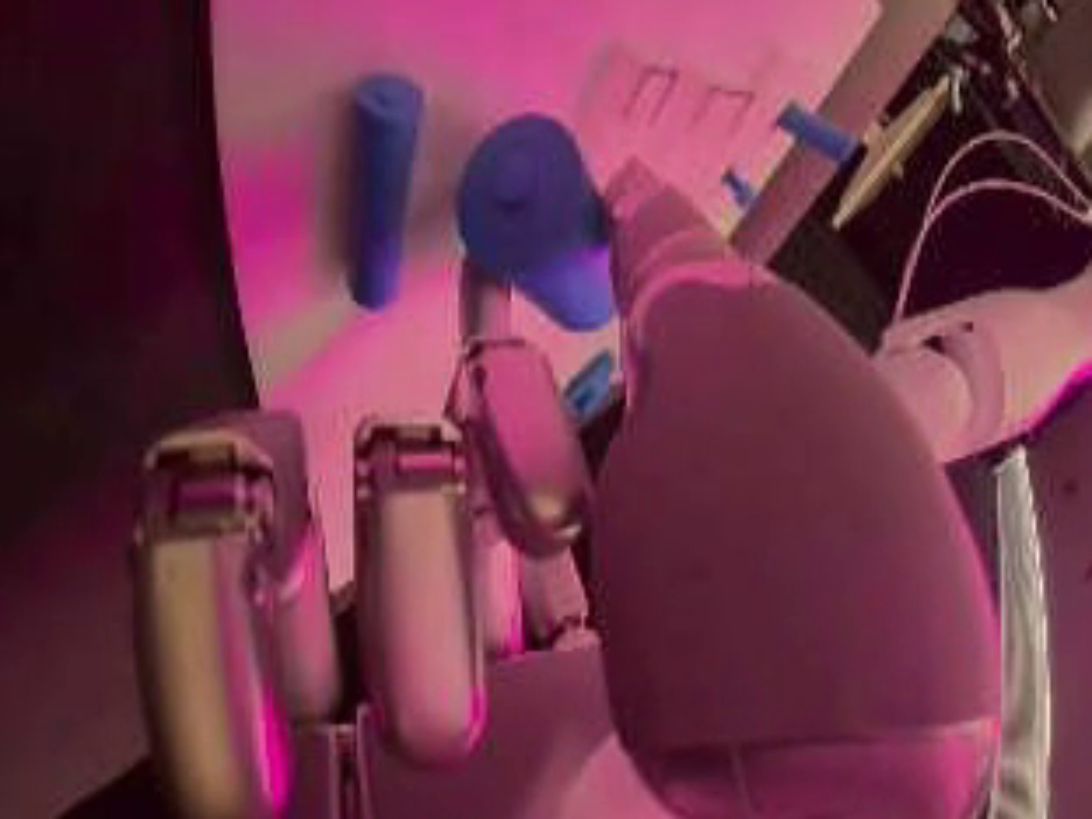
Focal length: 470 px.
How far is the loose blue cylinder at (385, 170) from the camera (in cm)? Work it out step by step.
Actual size ≈ 4.6 cm
Edge pixels: (385, 75), (385, 302)
Size in pixels = 302 − 75 = 227 px
Distance from the camera = focal length × actual size ÷ size in pixels = 470 × 4.6 ÷ 227 = 9.5 cm
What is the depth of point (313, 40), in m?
0.072
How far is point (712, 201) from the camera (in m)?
0.288
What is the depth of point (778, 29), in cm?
19.9
